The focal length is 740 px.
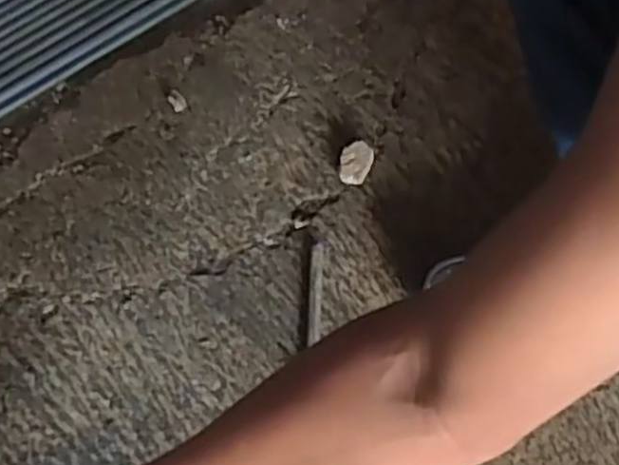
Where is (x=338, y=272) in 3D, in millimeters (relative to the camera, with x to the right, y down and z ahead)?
(25, 34, 646)

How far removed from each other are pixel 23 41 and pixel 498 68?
0.48 m

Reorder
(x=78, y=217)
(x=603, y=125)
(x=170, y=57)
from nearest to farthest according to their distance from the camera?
(x=603, y=125) < (x=78, y=217) < (x=170, y=57)

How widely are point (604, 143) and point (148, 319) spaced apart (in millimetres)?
460

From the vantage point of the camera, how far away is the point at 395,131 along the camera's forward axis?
2.301 ft

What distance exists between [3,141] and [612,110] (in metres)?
0.61

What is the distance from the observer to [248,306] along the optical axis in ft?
2.09

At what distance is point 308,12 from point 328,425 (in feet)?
1.65

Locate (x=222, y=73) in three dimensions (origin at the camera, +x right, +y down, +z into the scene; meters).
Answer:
(-0.086, -0.158, 0.734)

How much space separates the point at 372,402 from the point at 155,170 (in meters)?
0.39

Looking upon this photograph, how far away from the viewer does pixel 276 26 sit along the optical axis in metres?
0.75

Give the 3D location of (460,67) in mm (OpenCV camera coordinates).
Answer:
(152, -166, 728)

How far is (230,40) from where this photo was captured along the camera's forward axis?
0.75 m

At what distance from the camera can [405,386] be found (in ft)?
1.19

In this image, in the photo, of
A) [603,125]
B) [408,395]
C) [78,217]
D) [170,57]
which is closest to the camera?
[603,125]

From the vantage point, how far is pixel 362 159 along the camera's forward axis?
670mm

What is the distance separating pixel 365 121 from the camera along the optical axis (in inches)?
27.87

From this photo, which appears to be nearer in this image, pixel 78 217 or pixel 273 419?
pixel 273 419

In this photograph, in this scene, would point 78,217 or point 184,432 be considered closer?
point 184,432

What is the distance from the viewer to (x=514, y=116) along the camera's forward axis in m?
0.71

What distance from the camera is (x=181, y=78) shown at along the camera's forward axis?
728 millimetres

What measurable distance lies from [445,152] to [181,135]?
25.0 cm

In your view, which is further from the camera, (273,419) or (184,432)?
(184,432)
